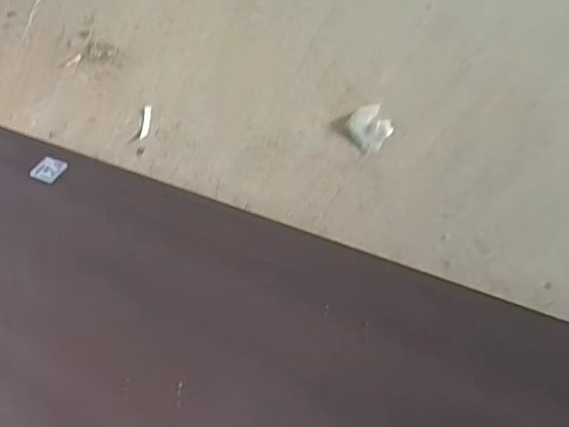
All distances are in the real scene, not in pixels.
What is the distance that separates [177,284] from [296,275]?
16.1 centimetres

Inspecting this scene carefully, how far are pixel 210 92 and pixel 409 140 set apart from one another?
1.837 ft

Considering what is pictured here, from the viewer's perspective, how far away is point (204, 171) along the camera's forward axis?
4.334 ft

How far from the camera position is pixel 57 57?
1.52 m

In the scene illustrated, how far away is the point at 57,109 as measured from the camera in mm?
1427

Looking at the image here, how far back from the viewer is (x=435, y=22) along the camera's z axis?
1.59 m

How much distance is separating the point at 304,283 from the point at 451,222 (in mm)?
688

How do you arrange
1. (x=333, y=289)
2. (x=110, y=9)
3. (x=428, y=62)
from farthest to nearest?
(x=110, y=9) > (x=428, y=62) > (x=333, y=289)

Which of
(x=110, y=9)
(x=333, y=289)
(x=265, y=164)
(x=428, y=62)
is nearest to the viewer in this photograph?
(x=333, y=289)

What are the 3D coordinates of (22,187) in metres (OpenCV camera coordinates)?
(-0.419, -0.042, 0.843)

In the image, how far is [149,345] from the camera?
61.1 cm

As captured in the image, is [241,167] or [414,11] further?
[414,11]

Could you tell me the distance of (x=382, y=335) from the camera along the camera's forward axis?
555 millimetres

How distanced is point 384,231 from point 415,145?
248 mm

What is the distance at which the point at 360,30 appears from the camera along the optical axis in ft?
5.26

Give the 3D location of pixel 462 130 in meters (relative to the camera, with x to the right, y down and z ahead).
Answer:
(0.442, -0.205, 1.307)

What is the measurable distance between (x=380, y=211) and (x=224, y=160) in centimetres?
41.3

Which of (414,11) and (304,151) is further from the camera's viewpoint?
(414,11)

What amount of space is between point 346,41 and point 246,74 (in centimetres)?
32.5

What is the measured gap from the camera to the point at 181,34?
1.57m

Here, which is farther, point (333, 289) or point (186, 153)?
point (186, 153)

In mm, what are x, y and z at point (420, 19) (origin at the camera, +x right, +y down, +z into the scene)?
(415, -593, 1612)

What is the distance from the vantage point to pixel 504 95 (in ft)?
4.34
